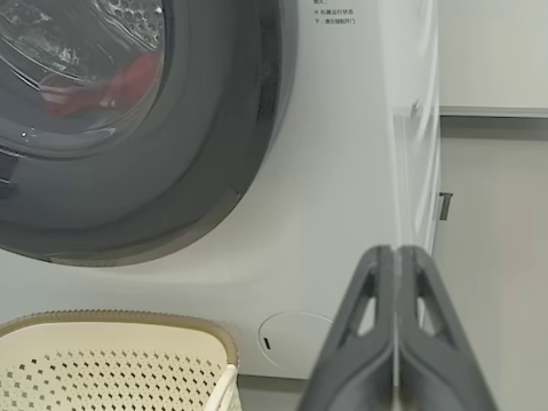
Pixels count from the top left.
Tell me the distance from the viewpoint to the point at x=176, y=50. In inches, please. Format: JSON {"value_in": 16.7}
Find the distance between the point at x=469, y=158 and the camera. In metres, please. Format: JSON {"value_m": 1.064}
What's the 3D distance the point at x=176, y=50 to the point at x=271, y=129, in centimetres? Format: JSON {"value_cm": 8.5}
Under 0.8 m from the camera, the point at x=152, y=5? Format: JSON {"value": true}
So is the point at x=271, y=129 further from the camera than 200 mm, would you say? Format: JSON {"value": true}
